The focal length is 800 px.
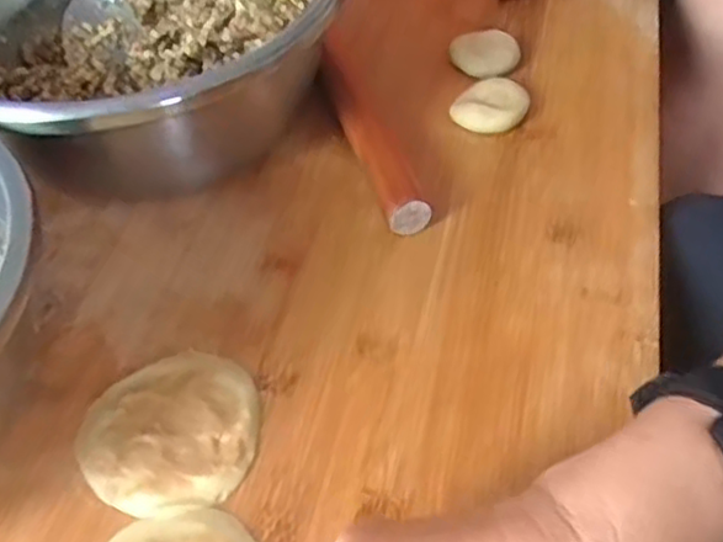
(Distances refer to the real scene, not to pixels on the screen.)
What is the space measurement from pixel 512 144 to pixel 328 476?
9.35 inches

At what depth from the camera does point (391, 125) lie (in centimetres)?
48.2

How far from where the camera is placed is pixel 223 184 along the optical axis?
481 millimetres

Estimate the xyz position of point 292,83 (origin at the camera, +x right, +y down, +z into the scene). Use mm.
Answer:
(-40, -113, 482)

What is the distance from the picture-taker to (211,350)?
40.5cm

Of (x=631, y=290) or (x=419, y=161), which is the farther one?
(x=419, y=161)

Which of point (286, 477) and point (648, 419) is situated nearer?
point (648, 419)

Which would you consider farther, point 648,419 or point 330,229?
point 330,229

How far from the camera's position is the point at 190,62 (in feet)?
1.542

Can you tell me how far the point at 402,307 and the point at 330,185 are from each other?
0.102m

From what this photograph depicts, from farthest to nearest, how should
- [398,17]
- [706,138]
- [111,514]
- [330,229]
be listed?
[706,138] → [398,17] → [330,229] → [111,514]

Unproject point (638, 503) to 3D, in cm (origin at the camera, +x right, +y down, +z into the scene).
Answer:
(9.0, 7.5, 25.2)

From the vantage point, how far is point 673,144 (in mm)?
695

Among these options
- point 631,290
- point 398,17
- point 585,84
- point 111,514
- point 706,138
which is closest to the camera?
point 111,514

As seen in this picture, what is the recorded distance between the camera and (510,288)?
416 millimetres

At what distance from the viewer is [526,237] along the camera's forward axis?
435 millimetres

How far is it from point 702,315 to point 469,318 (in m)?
0.130

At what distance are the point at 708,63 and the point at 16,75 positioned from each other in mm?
514

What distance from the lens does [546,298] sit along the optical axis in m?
0.409

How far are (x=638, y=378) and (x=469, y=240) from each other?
0.384ft

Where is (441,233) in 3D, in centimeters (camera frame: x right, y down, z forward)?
(4.5, -2.1, 43.6)

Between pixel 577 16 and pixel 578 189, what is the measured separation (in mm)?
175

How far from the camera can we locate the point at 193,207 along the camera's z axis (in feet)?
1.523
